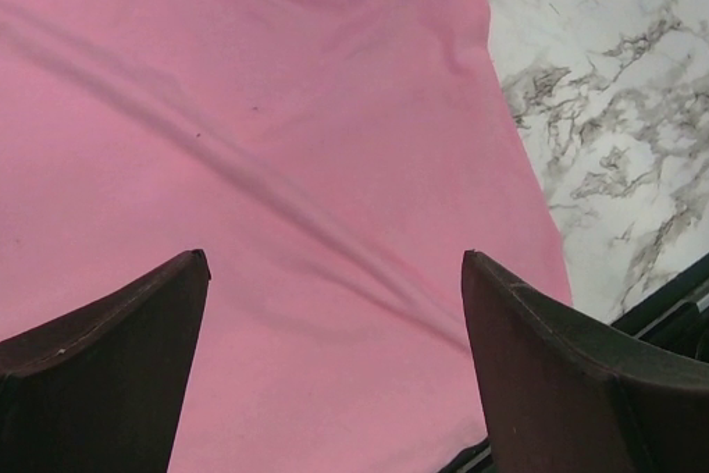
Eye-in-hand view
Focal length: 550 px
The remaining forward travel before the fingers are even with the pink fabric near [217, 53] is 188 millimetres.
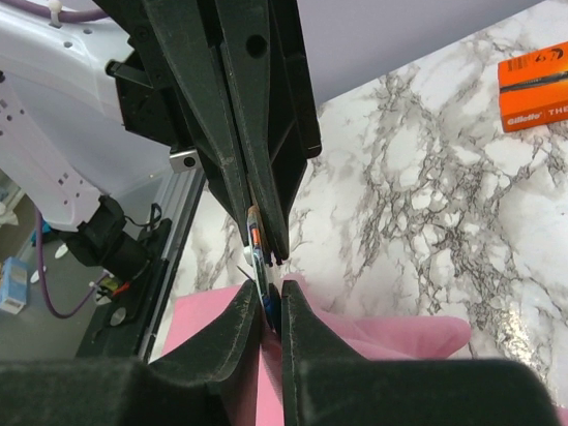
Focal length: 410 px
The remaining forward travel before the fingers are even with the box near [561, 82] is 297 millimetres.
